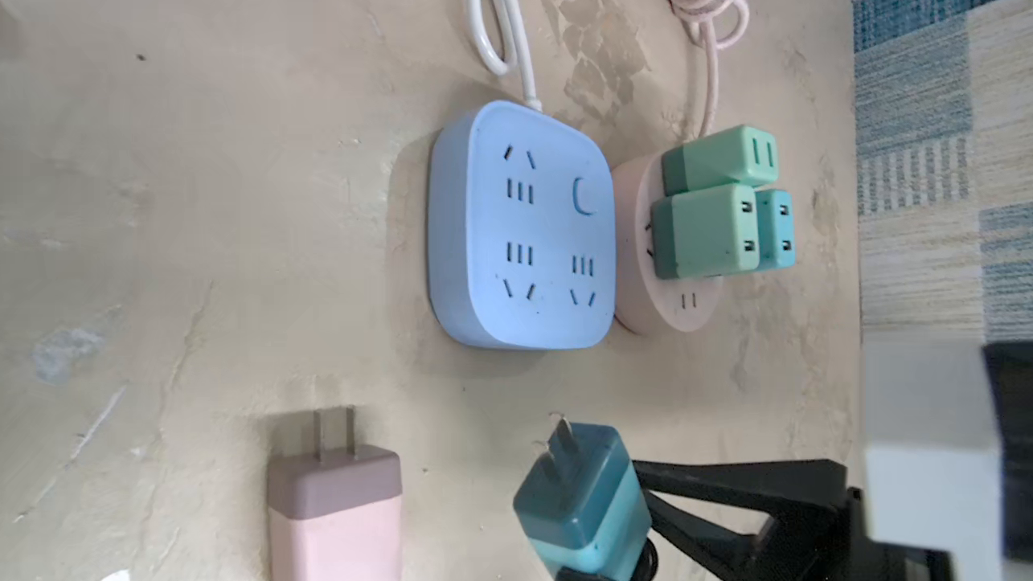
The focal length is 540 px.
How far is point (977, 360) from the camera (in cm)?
10.1
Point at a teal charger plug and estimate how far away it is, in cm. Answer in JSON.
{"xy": [581, 508], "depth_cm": 17.0}
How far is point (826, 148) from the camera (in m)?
0.579
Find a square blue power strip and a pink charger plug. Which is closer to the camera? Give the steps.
Square blue power strip: pixel (522, 203), depth ≈ 22.9 cm
Pink charger plug: pixel (334, 492), depth ≈ 17.5 cm
Depths: 17.5 < 22.9
Answer: pink charger plug
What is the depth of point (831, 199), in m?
0.578
